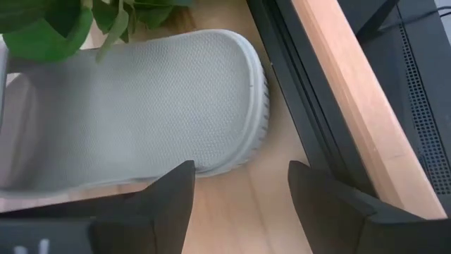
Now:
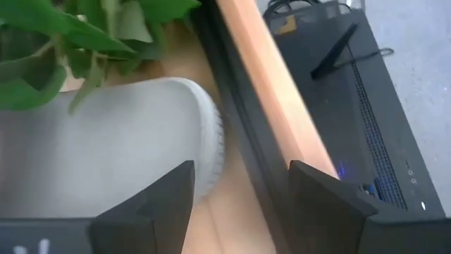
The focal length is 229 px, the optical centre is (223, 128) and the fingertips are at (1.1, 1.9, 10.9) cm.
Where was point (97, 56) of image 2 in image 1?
[124, 1]
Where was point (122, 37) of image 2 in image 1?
out of view
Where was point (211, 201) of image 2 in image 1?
[251, 166]
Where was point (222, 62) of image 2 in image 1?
[265, 6]
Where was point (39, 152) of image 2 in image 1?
[65, 110]
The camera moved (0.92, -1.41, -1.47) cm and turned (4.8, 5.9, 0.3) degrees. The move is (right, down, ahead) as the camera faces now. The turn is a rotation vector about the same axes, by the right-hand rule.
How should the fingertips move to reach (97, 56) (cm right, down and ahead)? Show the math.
In image 1: (124, 1)
Lens distortion: small
Without the rotation = (124, 1) rotated by (-4.8, -5.9, -0.3) degrees = (99, 20)
Shift in y = 20 − 56 = -36 px
Pixels from centre = 20 − 128 = -108 px
Depth = (focal length × move down − pixels from centre × move ahead) ÷ shift = (229 × (-1.41) − (-108) × (-1.47)) ÷ (-36) = (-322.89 − 158.76) ÷ (-36) = -481.65 ÷ (-36) = 13.4 cm
Right of the camera = (x − centre x) × depth ÷ focal length = (97 − 223) × 13.4 ÷ 229 = -7.4 cm
Down from the camera = (y − centre y) × depth ÷ focal length = (56 − 128) × 13.4 ÷ 229 = -4.2 cm
Offset = (right, down, depth) − fingertips = (-7.4, -4.2, 13.4) − (1.1, 1.9, 10.9) = (-8.5, -6.1, 2.5) cm
Between the fingers? no
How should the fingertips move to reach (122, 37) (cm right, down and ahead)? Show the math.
In image 1: out of view, so can't triangulate
Estimated depth ≈ 10.2 cm
Right of the camera = (x − centre x) × depth ÷ focal length = (122 − 223) × 10.2 ÷ 229 = -4.5 cm
Down from the camera = (y − centre y) × depth ÷ focal length = (37 − 128) × 10.2 ÷ 229 = -4.1 cm
Offset = (right, down, depth) − fingertips = (-4.5, -4.1, 10.2) − (1.1, 1.9, 10.9) = (-5.6, -6.0, -0.7) cm
Between the fingers? no
